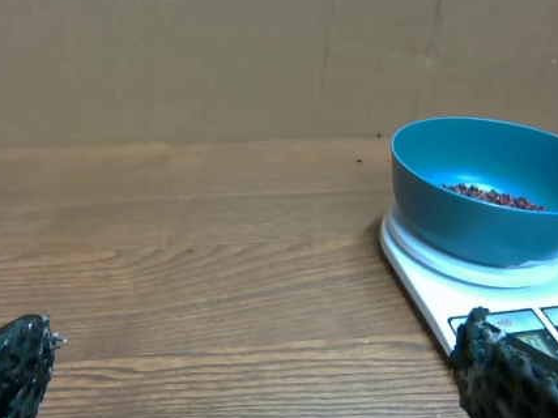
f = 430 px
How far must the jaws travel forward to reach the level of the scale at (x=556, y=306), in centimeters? 16.8 cm
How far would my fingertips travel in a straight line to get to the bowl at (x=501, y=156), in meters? 0.393 m
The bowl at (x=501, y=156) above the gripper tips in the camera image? Yes
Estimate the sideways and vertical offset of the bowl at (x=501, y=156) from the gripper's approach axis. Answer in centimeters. 23.1 cm right, 7.8 cm down
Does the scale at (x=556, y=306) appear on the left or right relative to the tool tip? Right
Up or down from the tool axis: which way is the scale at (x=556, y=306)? Down
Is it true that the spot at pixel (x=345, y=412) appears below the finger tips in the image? Yes
